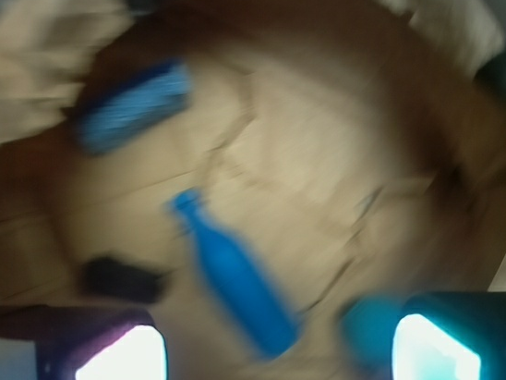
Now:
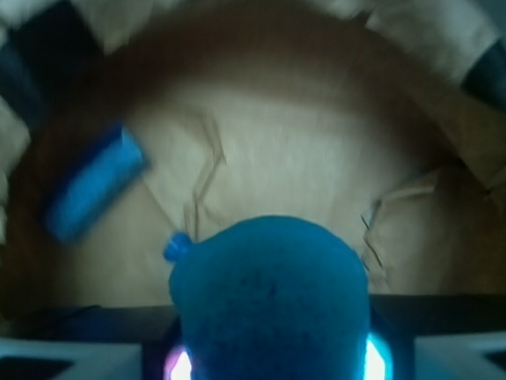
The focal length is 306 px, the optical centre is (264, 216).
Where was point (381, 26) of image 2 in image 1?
[420, 24]
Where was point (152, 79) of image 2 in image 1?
[210, 33]
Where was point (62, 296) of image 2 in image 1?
[69, 205]
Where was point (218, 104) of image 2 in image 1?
[261, 70]
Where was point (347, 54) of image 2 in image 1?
[380, 56]
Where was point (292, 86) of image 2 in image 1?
[327, 72]
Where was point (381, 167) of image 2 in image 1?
[387, 162]
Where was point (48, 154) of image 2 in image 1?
[97, 72]
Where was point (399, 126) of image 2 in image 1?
[409, 130]
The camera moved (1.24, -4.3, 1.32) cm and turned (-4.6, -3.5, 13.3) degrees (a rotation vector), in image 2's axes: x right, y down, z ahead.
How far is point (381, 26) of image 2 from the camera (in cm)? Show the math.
Same point in image 1: (420, 24)
Lens distortion: too large to triangulate
Depth ~ 10.4 cm
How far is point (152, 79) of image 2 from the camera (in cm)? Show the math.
Same point in image 1: (210, 33)
Lens distortion: small
Without the rotation = (210, 33) rotated by (4.6, 3.5, -13.3) degrees = (182, 17)
Parallax in y = 17 - 79 = -62 px
Pixels from centre = 17 - 216 = -199 px
Depth = (focal length * move down - pixels from centre * move ahead) / parallax = (306 * (-4.3) - (-199) * 1.32) / (-62) = (-1315.8 - (-262.68)) / (-62) = -1053.12 / (-62) = 17.0 cm
